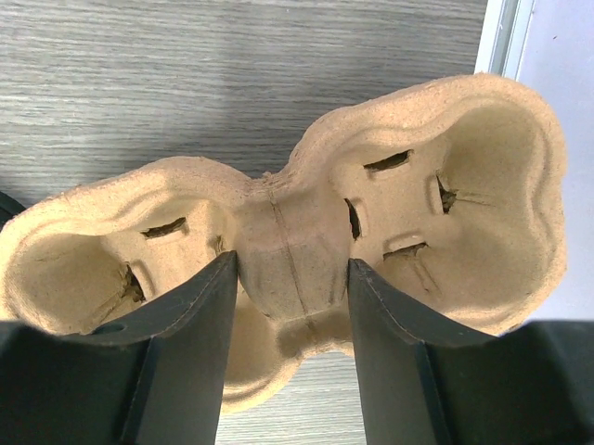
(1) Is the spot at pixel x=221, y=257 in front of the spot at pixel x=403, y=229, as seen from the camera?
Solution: yes
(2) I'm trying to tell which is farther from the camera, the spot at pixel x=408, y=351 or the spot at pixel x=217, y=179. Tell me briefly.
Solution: The spot at pixel x=217, y=179, by depth.
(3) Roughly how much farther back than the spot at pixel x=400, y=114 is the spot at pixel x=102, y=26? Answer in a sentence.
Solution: The spot at pixel x=102, y=26 is farther by 3.3 centimetres.
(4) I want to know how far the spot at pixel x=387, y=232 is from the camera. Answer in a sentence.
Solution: That's 17.1 centimetres.
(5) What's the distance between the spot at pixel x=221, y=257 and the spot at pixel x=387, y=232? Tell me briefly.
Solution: Looks like 8.0 centimetres.
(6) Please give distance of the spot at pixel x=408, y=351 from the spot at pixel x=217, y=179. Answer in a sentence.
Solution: I get 9.0 centimetres.
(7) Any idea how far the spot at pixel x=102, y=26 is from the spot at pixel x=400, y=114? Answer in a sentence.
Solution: It's about 13.2 centimetres.
